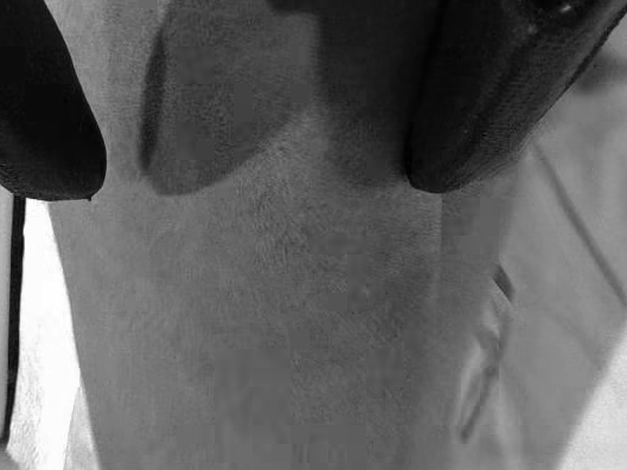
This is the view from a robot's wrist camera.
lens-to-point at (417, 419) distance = 12.4 centimeters.
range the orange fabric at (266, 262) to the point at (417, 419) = 5.9 centimeters.
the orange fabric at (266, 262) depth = 10.2 centimeters.
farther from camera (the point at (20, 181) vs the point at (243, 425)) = The point at (243, 425).
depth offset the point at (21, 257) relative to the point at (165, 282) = 67.9 centimeters.
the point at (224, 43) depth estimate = 9.1 centimeters.
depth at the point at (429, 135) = 8.5 centimeters.
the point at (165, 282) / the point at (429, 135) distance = 7.4 centimeters.
